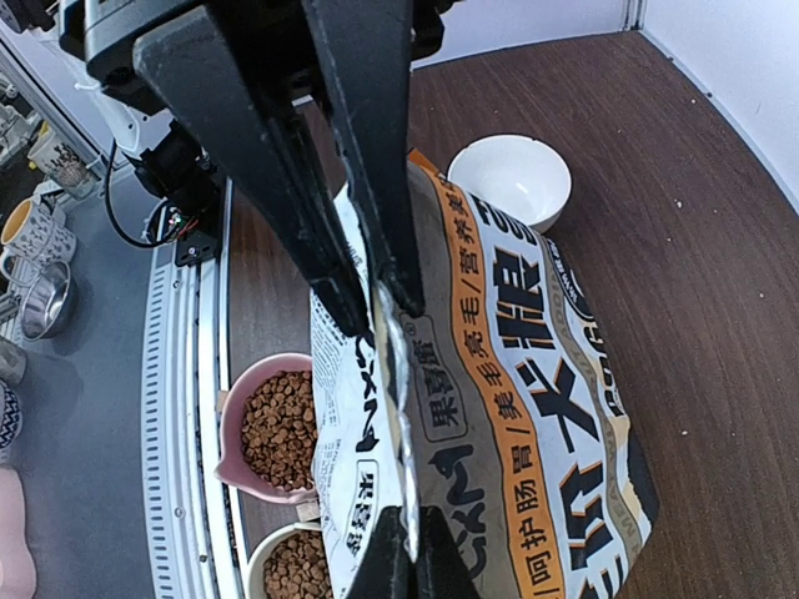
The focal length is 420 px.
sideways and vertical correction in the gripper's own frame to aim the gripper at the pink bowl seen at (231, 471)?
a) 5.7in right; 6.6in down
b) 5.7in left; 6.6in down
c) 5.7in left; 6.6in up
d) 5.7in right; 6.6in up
b
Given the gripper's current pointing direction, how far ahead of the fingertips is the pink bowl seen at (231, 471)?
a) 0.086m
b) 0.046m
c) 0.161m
c
